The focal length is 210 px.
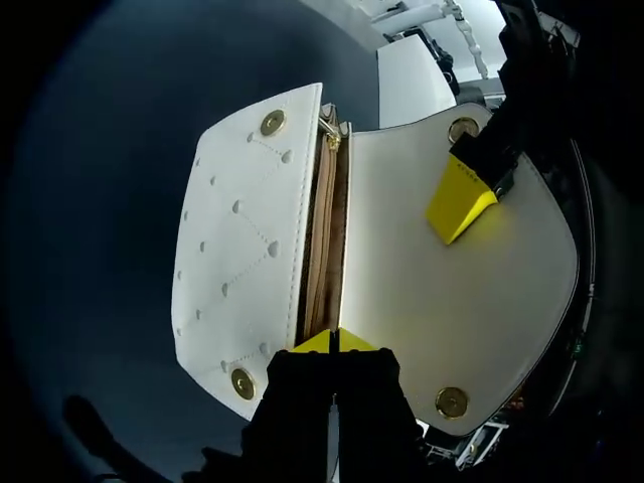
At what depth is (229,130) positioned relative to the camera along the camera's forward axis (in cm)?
13.7

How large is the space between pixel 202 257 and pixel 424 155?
165 mm

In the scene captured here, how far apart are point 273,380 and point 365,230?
105mm

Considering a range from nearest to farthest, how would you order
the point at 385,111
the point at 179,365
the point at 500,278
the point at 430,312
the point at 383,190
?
the point at 500,278 < the point at 430,312 < the point at 383,190 < the point at 179,365 < the point at 385,111

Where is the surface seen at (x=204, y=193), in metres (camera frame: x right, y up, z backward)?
(-0.100, 0.044, -0.142)

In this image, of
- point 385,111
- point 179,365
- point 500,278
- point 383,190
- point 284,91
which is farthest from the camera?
point 385,111

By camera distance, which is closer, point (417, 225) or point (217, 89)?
point (417, 225)

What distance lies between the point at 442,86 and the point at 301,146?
564 millimetres

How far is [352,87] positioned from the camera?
334 millimetres

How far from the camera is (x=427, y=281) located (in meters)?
0.110

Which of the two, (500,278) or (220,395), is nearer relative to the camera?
(500,278)

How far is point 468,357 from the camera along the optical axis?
87 millimetres

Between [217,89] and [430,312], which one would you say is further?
[217,89]

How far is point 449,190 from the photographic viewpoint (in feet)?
0.291

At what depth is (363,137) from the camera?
0.472ft

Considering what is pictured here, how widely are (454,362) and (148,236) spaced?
250 millimetres

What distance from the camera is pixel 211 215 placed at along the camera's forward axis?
134 mm

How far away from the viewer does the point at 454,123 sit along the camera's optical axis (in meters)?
0.092

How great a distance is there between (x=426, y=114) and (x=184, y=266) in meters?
0.447

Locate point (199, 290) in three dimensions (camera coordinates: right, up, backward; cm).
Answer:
(-9.9, -3.0, -13.6)

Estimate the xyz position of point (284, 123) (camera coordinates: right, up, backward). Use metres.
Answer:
(-0.029, 0.076, -0.110)

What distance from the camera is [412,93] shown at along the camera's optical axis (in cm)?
34.3

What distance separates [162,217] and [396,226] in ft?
0.648
